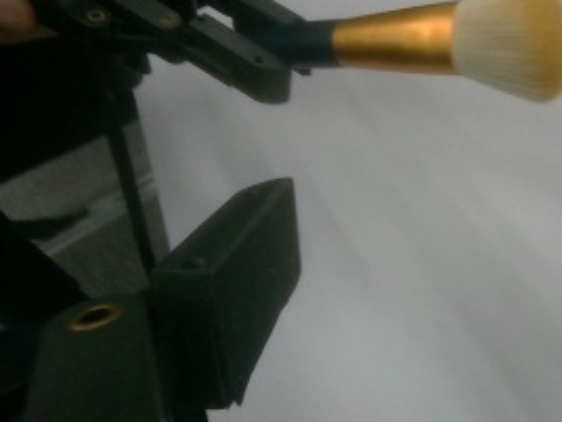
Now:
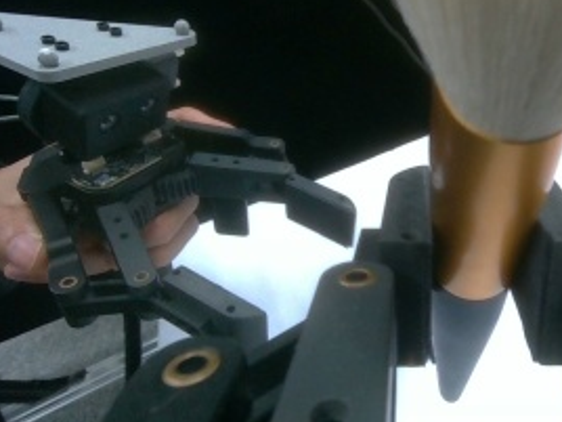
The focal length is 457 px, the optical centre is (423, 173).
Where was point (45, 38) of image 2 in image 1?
out of view
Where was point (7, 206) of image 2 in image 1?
out of view
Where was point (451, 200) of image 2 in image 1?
moved
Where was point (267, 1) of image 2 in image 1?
out of view
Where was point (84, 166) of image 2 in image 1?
out of view
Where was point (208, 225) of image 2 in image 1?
hidden
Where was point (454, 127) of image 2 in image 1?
moved
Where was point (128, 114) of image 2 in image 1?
out of view
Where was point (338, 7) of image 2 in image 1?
out of view
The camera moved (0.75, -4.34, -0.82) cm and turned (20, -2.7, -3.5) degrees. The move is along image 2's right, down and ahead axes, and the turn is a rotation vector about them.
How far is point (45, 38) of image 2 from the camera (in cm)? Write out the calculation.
In image 1: out of view, so can't triangulate
Estimated depth ≈ 17.8 cm
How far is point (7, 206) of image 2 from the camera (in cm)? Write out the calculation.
In image 1: out of view, so can't triangulate
Estimated depth ≈ 19.4 cm
